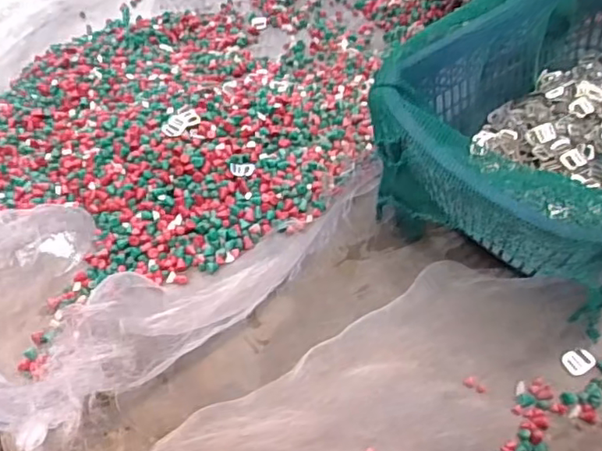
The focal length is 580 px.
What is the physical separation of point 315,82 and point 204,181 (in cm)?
27.5

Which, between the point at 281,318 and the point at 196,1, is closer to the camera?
the point at 281,318

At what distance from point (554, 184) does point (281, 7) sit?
0.636 metres

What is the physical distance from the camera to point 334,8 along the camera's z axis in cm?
111.1

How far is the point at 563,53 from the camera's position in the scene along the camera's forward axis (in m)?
0.901

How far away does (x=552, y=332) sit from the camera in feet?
2.136

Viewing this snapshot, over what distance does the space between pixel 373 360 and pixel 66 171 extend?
54.1 cm

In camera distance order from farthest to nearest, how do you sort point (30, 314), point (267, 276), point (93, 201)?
point (93, 201) → point (30, 314) → point (267, 276)

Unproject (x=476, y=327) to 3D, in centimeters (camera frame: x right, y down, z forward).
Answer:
(20.3, 11.9, 67.0)

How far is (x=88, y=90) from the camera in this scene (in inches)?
39.72

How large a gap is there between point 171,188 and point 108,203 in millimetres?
92

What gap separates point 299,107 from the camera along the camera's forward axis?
922mm

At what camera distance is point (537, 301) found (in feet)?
2.174

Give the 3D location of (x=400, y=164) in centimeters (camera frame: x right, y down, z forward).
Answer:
(11.3, -6.9, 66.6)

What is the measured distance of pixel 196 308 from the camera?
64.0cm

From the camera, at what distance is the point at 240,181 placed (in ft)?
2.737

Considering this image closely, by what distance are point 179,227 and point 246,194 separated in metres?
0.103

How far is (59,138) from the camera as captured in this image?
3.070 ft

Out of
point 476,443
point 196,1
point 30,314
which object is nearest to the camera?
point 476,443

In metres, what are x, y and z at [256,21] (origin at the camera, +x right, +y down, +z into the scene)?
(-0.085, -0.388, 1.120)

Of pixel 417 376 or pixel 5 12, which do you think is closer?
pixel 417 376

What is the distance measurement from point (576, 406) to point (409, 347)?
0.189 metres

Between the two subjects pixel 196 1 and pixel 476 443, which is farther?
pixel 196 1
